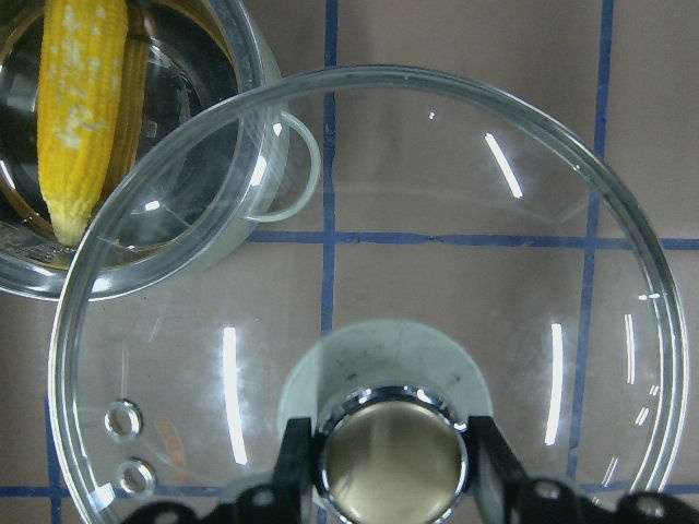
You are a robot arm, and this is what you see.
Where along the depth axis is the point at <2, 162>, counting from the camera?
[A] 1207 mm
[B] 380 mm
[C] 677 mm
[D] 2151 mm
[B]
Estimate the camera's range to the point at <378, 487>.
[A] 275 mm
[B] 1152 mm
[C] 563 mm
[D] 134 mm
[D]
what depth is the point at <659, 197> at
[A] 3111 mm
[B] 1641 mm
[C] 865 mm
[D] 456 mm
[D]
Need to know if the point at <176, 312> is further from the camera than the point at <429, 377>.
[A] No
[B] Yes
[B]
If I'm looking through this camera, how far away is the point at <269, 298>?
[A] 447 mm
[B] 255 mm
[A]
